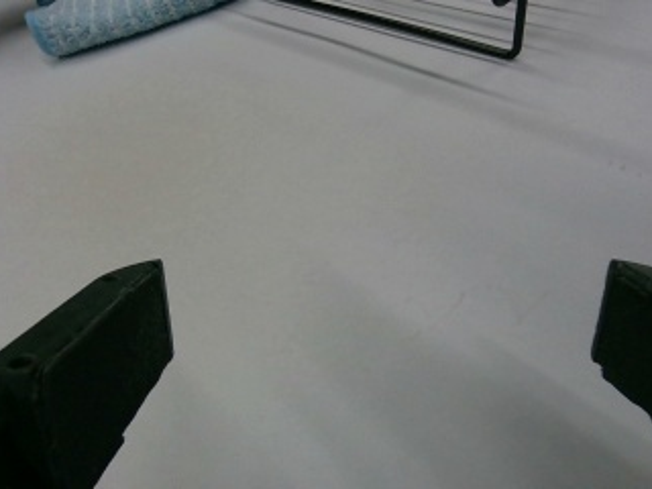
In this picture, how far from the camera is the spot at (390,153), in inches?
7.6 inches
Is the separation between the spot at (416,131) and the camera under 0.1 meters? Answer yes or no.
no
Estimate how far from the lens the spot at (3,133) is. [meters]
0.284 meters
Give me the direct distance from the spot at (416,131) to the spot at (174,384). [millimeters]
142 millimeters
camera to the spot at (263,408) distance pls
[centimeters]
13.8 centimeters
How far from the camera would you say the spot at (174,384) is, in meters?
0.150 meters
